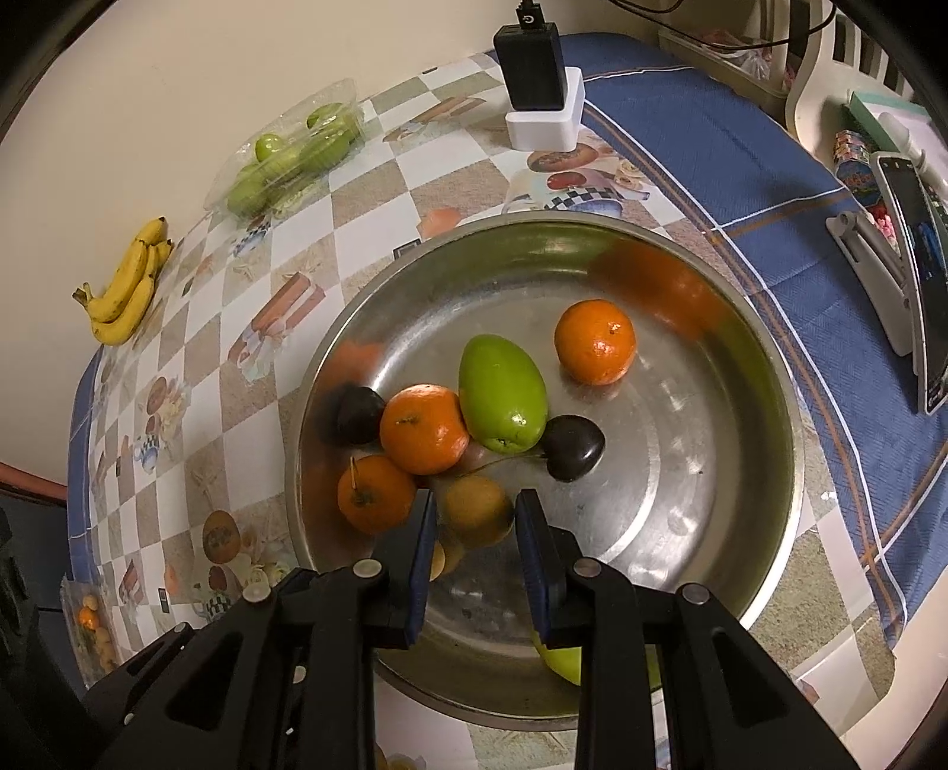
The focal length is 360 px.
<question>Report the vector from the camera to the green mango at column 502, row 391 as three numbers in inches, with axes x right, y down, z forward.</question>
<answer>[0.4, -0.2, 5.4]</answer>
